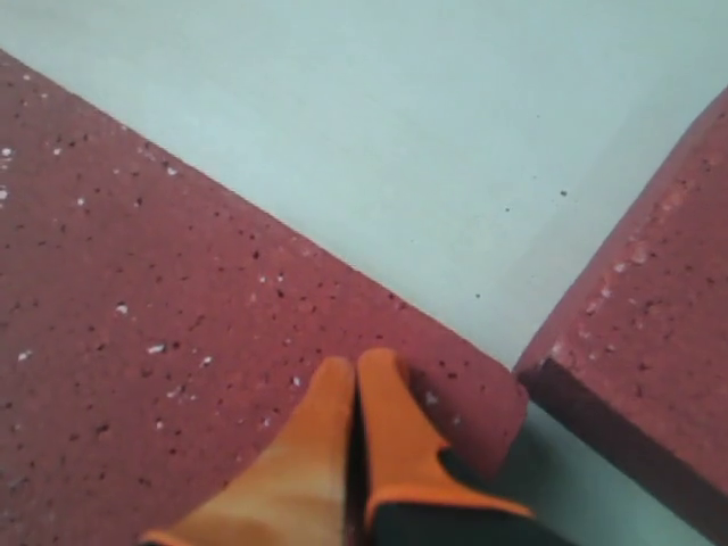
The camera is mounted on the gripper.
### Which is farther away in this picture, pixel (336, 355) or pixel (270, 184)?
Pixel (270, 184), by depth.

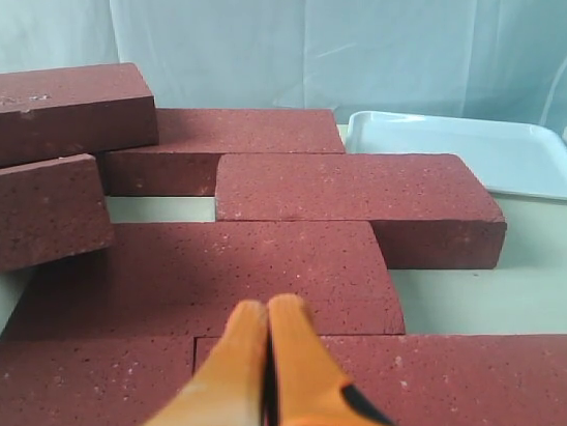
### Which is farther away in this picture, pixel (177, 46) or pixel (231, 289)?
Pixel (177, 46), by depth.

